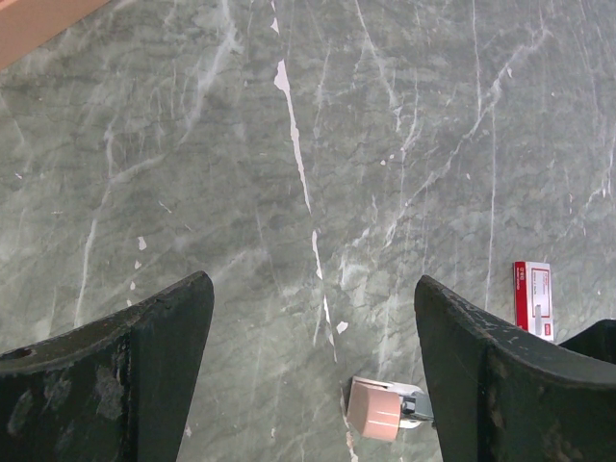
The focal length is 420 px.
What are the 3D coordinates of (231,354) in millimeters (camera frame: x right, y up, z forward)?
(-41, -67, 227)

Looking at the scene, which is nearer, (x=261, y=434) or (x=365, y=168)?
(x=261, y=434)

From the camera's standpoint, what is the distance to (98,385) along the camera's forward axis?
0.256ft

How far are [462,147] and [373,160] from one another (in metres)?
0.101

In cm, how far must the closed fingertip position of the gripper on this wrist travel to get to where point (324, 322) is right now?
11.6

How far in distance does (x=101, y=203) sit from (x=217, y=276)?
6.8 centimetres

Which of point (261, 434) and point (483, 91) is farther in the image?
point (483, 91)

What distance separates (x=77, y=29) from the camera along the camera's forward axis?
21.5 centimetres

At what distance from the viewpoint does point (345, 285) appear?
0.885ft

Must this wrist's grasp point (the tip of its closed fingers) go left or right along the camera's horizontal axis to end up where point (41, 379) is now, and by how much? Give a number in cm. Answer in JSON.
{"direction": "left", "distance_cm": 4.1}

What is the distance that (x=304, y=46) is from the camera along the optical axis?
28.3 cm

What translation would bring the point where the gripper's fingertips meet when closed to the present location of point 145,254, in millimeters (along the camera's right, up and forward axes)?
(-84, 6, 65)

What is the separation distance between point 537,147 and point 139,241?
384 mm

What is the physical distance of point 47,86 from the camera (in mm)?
204

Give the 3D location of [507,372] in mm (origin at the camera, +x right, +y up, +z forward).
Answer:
(35, -25, 71)

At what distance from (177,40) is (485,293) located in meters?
0.290

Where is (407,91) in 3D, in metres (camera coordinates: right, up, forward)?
(0.079, 0.110, 0.326)

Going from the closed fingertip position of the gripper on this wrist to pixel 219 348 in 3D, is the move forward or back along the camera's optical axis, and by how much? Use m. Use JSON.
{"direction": "forward", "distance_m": 0.075}

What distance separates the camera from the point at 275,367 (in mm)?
238

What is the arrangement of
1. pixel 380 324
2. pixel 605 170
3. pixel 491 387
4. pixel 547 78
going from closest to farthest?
pixel 491 387 < pixel 380 324 < pixel 547 78 < pixel 605 170

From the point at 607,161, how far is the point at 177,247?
51.3 centimetres

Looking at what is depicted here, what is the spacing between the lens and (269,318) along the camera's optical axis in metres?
0.241

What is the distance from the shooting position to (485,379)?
3.18 inches

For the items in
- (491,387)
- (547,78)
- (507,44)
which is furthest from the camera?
(547,78)

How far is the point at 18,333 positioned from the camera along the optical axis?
0.184 meters

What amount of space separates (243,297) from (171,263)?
0.044 m
